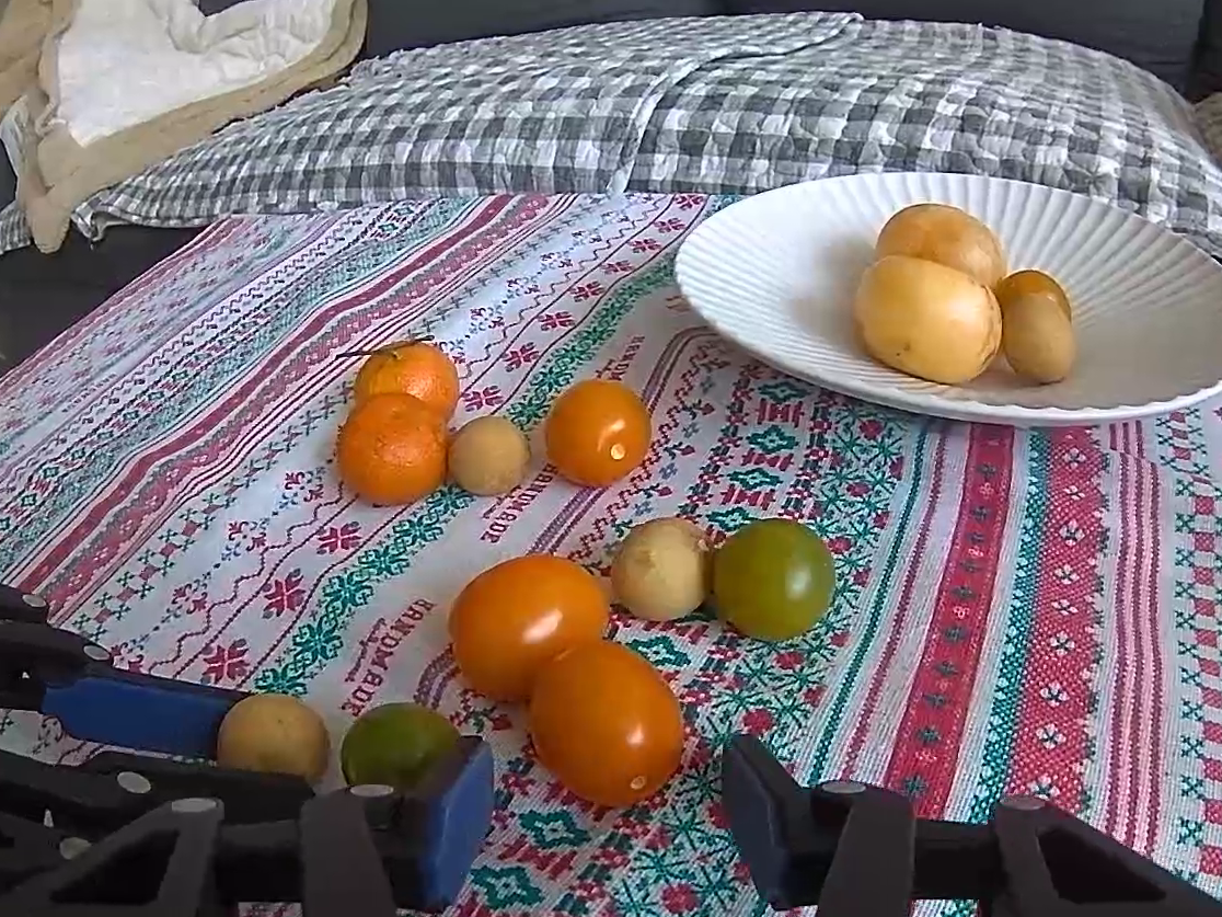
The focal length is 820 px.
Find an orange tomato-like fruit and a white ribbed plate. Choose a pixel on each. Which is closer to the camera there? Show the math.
Orange tomato-like fruit: pixel (533, 608), depth ~ 18.3 cm
White ribbed plate: pixel (771, 267), depth ~ 29.7 cm
Compare the depths: 18.3 < 29.7
Closer to the camera: orange tomato-like fruit
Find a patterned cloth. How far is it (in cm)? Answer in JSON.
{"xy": [1190, 629], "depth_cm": 16.9}
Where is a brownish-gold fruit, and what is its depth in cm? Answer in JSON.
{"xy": [929, 322], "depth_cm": 22.9}
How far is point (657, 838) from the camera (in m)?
0.161
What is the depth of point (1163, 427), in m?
0.228
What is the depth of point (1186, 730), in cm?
14.7
